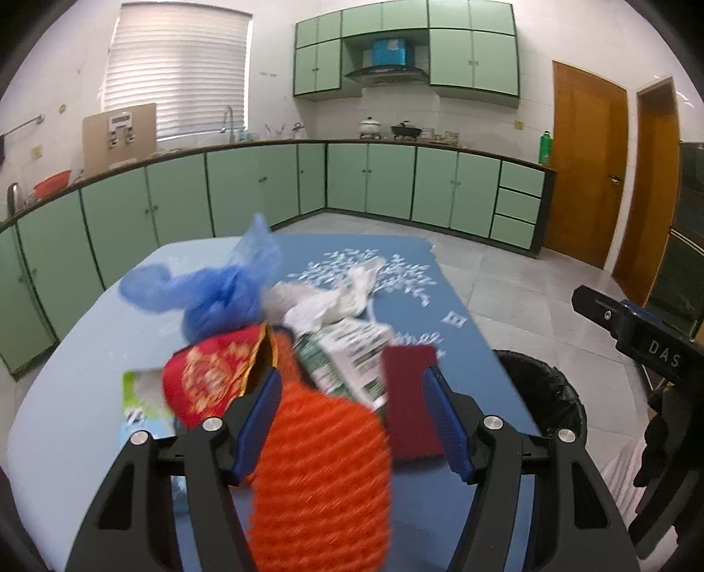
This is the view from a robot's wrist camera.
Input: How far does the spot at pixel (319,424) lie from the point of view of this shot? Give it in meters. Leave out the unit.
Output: 0.12
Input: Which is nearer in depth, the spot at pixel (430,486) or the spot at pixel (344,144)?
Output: spot at pixel (430,486)
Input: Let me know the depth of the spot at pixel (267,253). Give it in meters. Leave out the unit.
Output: 0.24
